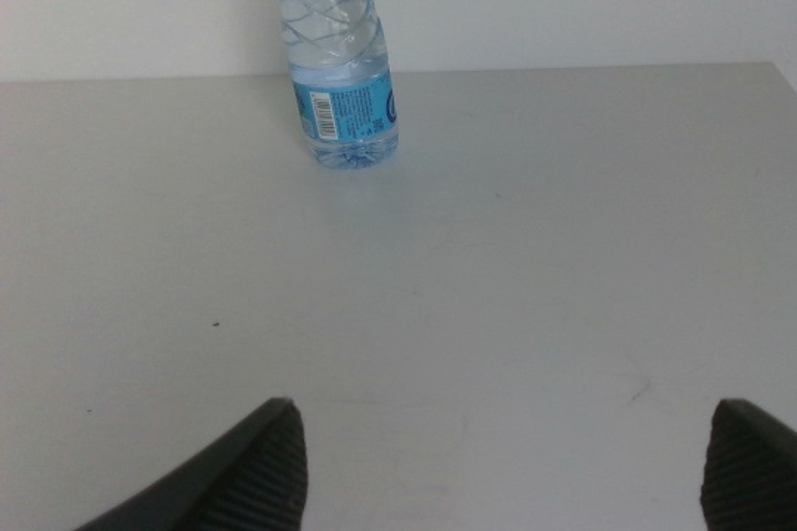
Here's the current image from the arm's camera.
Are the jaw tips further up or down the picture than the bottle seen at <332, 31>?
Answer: down
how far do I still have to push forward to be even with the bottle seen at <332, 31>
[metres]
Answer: 0.337 m
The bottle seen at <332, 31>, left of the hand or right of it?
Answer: left
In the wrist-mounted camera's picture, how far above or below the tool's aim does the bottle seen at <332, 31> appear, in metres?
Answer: up 0.063 m
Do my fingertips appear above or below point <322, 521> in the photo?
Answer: above
